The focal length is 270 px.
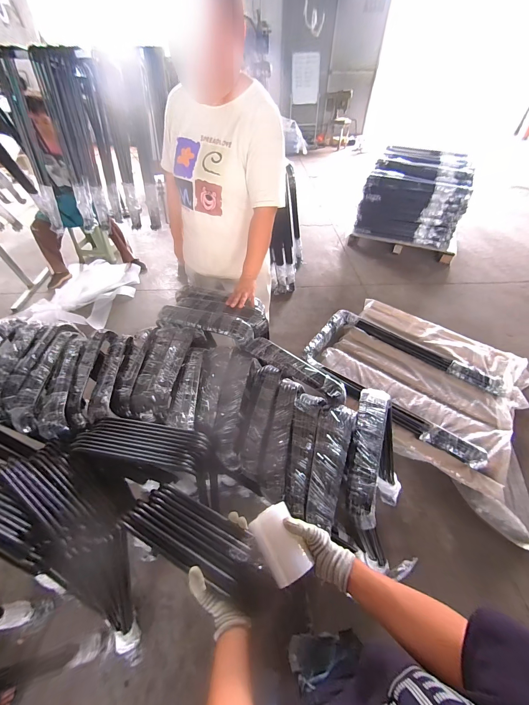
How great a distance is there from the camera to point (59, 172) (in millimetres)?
1852

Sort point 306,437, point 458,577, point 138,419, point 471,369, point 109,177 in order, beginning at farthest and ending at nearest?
point 109,177
point 471,369
point 458,577
point 138,419
point 306,437

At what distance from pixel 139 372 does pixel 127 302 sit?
162.1 centimetres

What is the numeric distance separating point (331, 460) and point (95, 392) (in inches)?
26.23

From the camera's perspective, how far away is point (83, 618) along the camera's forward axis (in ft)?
3.78

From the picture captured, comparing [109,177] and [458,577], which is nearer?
[458,577]

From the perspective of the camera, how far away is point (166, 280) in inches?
94.99

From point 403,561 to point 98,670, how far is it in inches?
46.28

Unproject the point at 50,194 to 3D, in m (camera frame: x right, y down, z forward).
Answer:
(-1.263, -0.930, 1.585)

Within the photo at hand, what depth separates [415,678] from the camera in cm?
23.4

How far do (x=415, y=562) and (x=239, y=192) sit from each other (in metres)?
1.57

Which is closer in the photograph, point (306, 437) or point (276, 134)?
point (306, 437)

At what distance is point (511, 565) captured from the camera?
1047 mm

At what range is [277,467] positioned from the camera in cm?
63.9

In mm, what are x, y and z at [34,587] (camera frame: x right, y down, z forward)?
(-932, 952, 1089)

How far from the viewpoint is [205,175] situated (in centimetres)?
87.2

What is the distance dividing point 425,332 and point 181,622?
200.3 centimetres

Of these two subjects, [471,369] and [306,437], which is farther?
[471,369]

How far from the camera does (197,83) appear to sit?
81.3cm

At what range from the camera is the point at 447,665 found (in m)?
0.31

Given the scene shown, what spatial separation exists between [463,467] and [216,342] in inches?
52.63

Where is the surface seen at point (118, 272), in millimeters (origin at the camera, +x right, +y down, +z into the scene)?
(-1249, -690, 2305)

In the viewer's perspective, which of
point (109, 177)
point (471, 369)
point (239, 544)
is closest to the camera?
point (239, 544)
